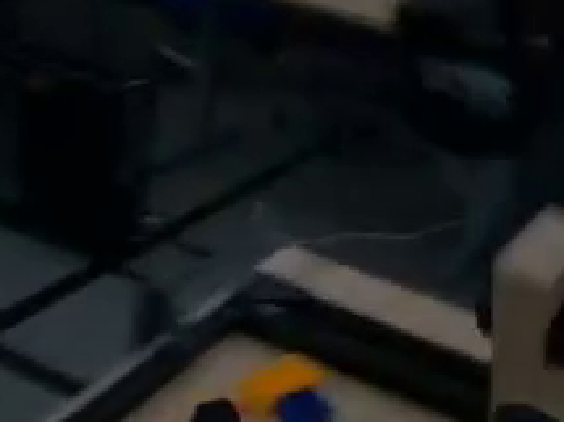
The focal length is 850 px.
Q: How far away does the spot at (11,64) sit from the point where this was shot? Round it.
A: The depth is 98in.
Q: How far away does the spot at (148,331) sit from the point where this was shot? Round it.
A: The depth is 27in.
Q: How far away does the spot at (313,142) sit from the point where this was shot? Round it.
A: The depth is 150in.
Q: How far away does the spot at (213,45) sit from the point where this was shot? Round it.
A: The depth is 137in.
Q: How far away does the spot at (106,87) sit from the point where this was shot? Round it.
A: The depth is 95in.
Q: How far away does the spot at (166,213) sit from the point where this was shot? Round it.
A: The depth is 116in.
